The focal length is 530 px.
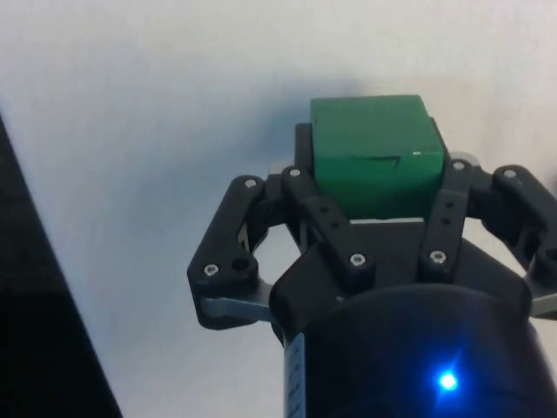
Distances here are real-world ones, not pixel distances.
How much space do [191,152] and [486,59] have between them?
164 millimetres

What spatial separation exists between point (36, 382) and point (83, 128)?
1239mm

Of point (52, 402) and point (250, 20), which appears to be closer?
point (250, 20)

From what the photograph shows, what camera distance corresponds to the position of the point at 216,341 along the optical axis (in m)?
0.403

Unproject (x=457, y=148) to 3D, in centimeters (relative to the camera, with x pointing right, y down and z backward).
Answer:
(10.2, -4.0, -30.8)

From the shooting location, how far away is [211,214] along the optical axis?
0.328 m

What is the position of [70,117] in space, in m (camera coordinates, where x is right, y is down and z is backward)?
(-0.111, -0.053, -0.282)

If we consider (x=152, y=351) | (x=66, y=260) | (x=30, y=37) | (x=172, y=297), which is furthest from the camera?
(x=152, y=351)

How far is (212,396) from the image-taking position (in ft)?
1.460

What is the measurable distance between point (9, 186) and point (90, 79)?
3.508 feet

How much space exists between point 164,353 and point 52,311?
1.131 metres

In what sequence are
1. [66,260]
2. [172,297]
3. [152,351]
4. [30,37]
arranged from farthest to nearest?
[152,351], [172,297], [66,260], [30,37]

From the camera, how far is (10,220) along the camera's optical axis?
126.2 cm

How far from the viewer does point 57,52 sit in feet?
0.854

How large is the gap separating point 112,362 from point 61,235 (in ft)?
0.418

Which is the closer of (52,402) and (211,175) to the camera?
(211,175)

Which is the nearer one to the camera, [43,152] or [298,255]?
[43,152]

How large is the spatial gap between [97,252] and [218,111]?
0.420 ft

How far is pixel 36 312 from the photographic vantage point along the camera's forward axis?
140.3 cm

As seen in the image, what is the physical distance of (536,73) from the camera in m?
0.282

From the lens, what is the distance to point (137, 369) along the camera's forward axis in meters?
0.417

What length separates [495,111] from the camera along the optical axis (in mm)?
295

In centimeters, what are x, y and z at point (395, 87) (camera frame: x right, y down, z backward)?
(6.1, -6.9, -28.2)
